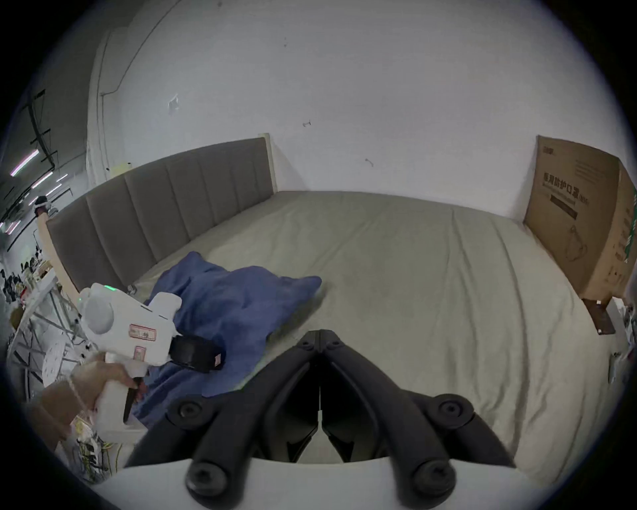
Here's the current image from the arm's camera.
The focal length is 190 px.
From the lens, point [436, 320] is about 27.4 cm away.
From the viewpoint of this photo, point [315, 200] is 88.8 cm away.
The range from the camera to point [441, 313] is 28.5 cm.
